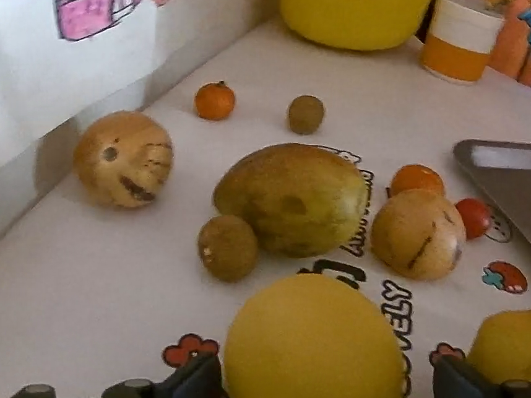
### Shifting the smooth round yellow fruit at 310,353 which way, right or left in the camera view, would widen the horizontal gap between it and the small brown fruit at 228,244? Format: JSON
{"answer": "right"}

### Which side of the small brown fruit at 228,244, right or left as the camera sees it, would you poke so that it slides closer to the smooth round yellow fruit at 310,353? Format: JSON
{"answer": "left"}

### Would the small brown fruit at 228,244 need a longer hook than the smooth round yellow fruit at 310,353 to pull it in to the camera? Format: JSON
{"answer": "yes"}

### Should a claim that the smooth round yellow fruit at 310,353 takes up less space than the small brown fruit at 228,244 be corrected? Format: JSON
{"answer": "yes"}

### If the robot must push one through a tight opening, which is the riskier choice, the small brown fruit at 228,244 or the smooth round yellow fruit at 310,353? Format: JSON
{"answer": "the smooth round yellow fruit"}

